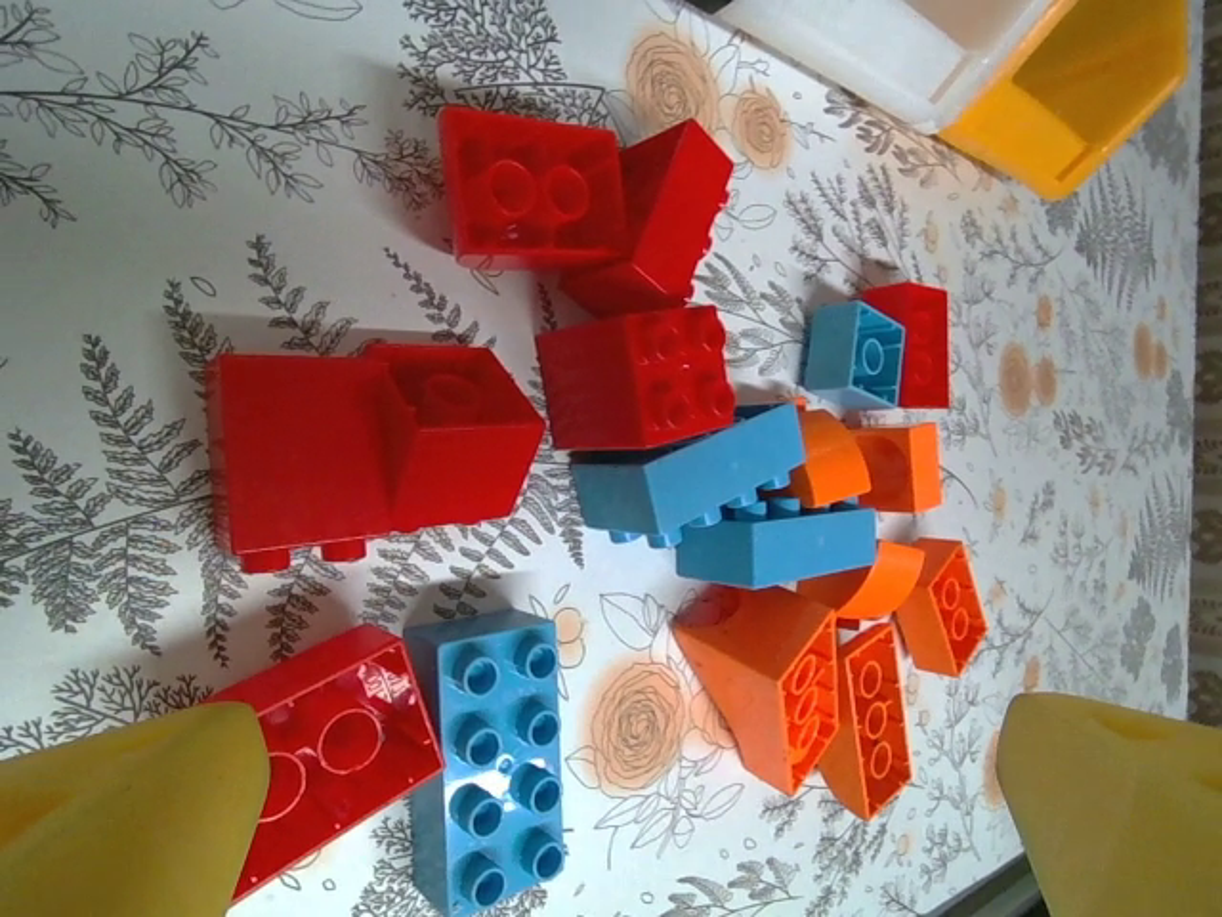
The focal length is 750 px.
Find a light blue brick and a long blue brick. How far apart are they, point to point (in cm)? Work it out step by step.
Light blue brick: at (774, 543), depth ≈ 21.6 cm
Long blue brick: at (655, 491), depth ≈ 18.6 cm
Offset in the image plane ≈ 3.9 cm
Depth offset = 21.6 - 18.6 = 3.0 cm
Straight-line distance = √(offset in the image plane² + depth offset²) = √(3.9² + 3.0²) = 4.9 cm
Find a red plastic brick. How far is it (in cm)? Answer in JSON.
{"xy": [634, 381], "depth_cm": 17.3}
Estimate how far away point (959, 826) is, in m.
0.355
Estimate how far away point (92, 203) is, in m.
0.138
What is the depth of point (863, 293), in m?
0.293
